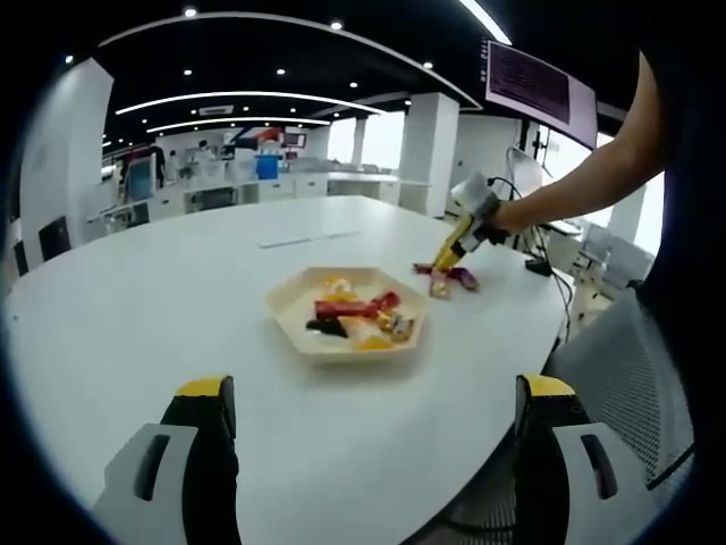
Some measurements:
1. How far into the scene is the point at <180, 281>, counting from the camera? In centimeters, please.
35.3 cm
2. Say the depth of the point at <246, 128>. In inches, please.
195.7 in
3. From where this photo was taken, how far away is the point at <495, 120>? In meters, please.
3.735 m
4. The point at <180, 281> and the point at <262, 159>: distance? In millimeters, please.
2306 mm
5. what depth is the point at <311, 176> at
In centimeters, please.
248.2 cm
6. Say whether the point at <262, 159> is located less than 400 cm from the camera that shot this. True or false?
true
